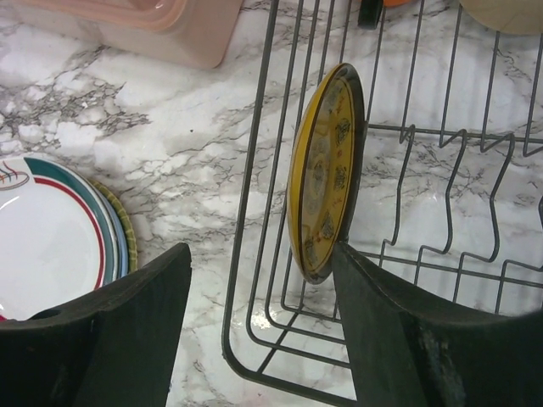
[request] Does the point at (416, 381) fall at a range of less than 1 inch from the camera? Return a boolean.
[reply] False
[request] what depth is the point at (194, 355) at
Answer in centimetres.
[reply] 34 centimetres
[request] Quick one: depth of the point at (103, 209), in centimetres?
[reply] 32 centimetres
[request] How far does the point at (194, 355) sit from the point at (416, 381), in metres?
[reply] 0.32 metres
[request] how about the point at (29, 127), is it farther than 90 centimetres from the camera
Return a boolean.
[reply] False
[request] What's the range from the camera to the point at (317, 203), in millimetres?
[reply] 245 millimetres
